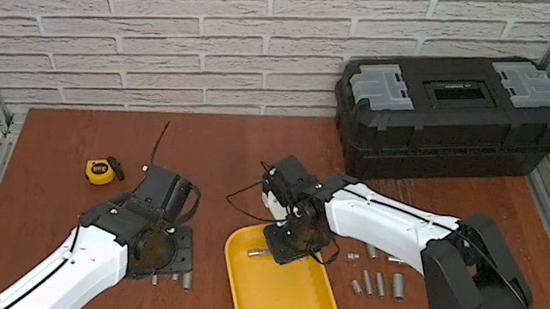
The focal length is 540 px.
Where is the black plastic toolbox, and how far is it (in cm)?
(397, 117), 100.7 cm
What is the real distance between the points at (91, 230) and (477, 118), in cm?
76.4
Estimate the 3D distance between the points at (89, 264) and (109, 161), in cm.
60.2
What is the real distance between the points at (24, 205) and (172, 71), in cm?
41.5
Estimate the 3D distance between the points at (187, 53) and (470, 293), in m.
0.774
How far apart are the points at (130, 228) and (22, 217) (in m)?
0.555
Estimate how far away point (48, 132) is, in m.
1.219
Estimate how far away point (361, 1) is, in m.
1.044
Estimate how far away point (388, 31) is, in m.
1.099
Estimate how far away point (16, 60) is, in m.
1.148
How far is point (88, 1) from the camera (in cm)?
104.3
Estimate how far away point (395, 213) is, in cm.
64.7
